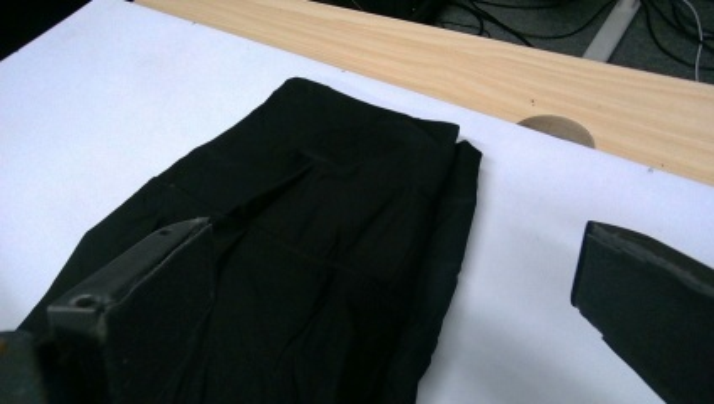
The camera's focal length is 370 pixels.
- Would you say the cloth seen at (337,209) lies more than 9.3in from where the camera is? Answer yes or no.
- No
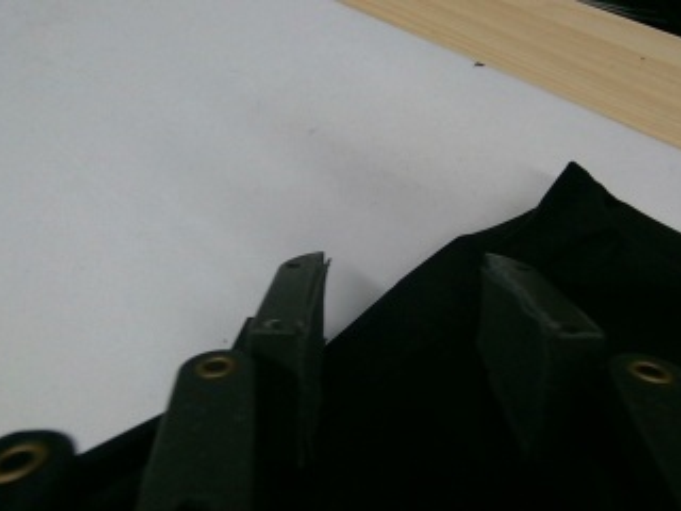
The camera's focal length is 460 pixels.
- Would you say the spot at pixel (188,258) lies more than 11in from where the camera is? Answer yes or no.
- No
